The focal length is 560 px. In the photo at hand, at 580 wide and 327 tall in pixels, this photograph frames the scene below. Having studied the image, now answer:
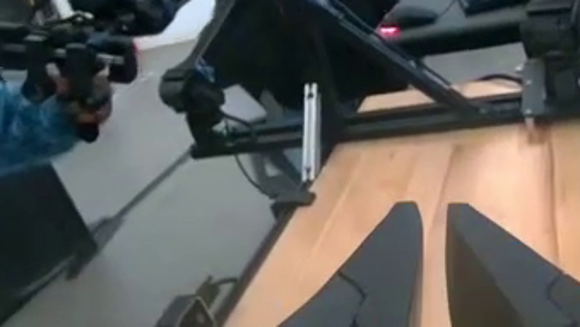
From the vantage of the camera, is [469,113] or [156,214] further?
[156,214]

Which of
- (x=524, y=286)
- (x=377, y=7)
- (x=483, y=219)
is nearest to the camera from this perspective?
(x=524, y=286)

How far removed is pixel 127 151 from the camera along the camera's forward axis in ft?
12.407

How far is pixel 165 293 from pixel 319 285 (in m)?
1.699

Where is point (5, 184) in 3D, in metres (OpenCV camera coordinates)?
(-1.090, 0.075, 2.386)

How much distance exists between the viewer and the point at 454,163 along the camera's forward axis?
73.5 cm

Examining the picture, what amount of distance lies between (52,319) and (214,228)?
677 millimetres

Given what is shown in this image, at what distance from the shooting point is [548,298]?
0.210 feet

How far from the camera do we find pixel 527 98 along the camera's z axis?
0.769m

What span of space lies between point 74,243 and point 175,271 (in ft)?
1.981

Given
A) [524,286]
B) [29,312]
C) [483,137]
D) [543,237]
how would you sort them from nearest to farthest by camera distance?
[524,286]
[543,237]
[483,137]
[29,312]

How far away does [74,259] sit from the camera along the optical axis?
2659mm

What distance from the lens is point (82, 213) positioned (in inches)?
122.37

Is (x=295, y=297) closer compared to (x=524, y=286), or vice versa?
(x=524, y=286)

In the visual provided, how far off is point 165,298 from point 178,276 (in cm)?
13.0

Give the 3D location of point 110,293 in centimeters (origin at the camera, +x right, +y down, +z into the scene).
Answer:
(-67.7, 50.0, 232.3)

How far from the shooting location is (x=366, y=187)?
75.4 cm

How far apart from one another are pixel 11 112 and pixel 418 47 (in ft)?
2.386

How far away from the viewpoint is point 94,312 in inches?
87.93

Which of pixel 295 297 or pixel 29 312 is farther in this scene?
pixel 29 312

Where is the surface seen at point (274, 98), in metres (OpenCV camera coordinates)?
(-0.025, -0.126, 1.092)

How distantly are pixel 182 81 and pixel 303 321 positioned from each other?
898mm

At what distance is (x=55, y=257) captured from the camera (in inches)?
101.01
